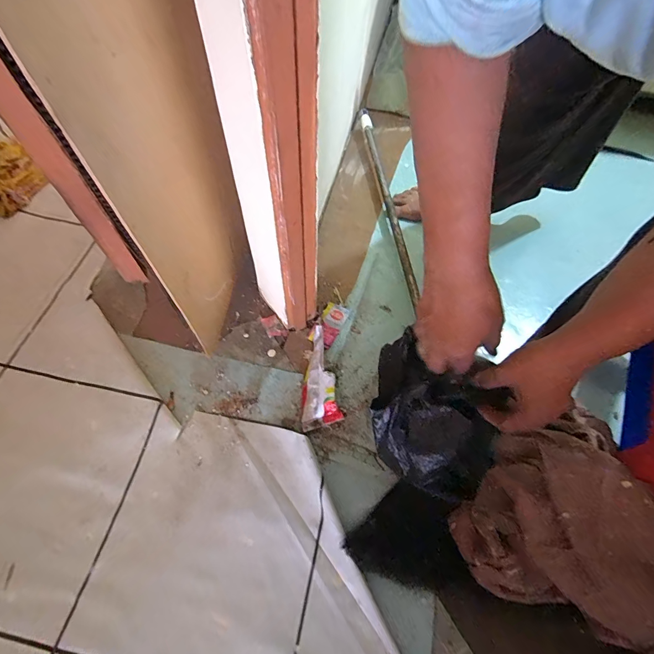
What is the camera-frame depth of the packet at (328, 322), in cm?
66.7
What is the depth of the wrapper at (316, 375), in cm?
59.6
